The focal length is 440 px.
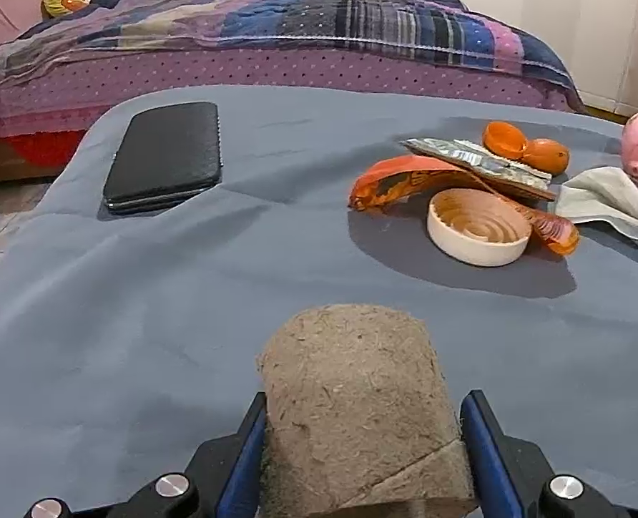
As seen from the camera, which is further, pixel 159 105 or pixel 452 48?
pixel 452 48

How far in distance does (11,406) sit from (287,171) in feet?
0.697

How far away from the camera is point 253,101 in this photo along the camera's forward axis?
0.414 m

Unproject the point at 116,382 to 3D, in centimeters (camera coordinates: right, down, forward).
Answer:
(-8.3, 4.8, 16.1)

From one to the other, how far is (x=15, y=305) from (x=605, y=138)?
0.527 m

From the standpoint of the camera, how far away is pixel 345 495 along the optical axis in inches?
3.11

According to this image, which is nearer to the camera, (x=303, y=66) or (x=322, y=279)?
(x=322, y=279)

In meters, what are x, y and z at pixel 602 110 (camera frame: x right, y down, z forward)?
(1.831, -1.030, 2.370)

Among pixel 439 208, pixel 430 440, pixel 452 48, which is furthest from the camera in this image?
pixel 452 48

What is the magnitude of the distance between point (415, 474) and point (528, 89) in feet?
4.189

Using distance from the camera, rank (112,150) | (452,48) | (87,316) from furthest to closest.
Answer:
(452,48), (112,150), (87,316)

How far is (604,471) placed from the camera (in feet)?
0.419

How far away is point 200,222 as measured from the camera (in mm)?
236

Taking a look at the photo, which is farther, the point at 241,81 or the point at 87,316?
the point at 241,81

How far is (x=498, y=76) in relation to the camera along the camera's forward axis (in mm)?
1089

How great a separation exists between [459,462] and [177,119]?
343 mm

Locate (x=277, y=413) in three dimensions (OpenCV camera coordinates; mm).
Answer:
(-11, 37, 101)

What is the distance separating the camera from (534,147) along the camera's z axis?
333 millimetres

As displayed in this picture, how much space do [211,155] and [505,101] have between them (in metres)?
1.090

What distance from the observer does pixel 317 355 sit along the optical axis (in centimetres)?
10.6

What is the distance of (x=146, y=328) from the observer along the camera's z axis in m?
0.186

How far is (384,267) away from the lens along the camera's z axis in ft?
0.738

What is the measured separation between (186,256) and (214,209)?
0.036 meters
